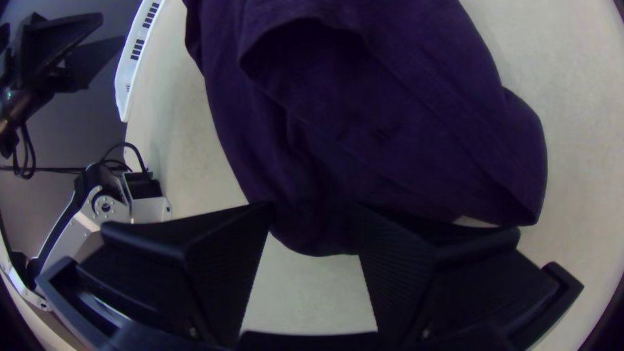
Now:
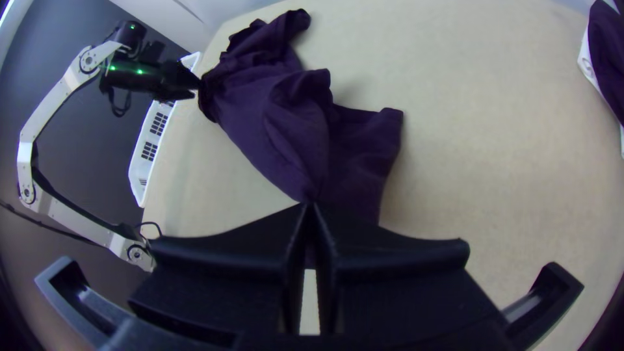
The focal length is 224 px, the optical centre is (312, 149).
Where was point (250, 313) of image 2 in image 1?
on the gripper
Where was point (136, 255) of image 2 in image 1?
[105, 207]
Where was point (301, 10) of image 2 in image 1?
out of view
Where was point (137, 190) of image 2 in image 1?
[121, 100]
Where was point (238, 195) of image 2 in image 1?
hidden
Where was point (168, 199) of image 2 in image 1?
[154, 107]
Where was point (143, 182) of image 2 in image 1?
[128, 90]
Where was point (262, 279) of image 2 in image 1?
on the gripper
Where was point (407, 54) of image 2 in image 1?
out of view
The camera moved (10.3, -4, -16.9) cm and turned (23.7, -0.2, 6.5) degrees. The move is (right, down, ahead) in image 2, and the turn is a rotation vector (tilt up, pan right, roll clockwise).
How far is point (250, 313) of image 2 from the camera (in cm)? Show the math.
Same point in image 1: it moves with the camera, so can't triangulate
Estimated depth ≈ 3.0 cm
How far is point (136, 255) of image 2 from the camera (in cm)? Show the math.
Same point in image 1: (105, 207)
Lens distortion: too large to triangulate
Estimated depth ≈ 31.8 cm
